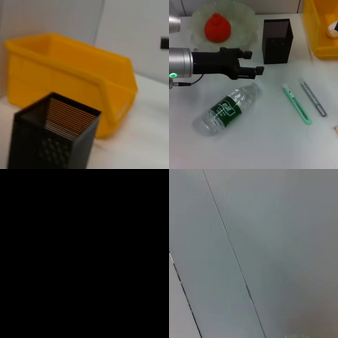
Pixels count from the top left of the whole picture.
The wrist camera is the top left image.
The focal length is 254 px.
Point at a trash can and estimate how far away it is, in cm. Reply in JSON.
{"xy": [70, 79], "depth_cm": 40.5}
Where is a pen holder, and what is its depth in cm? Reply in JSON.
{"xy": [52, 136], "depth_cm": 25.1}
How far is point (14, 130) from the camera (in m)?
0.269
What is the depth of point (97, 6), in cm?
74.5
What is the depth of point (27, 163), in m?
0.272
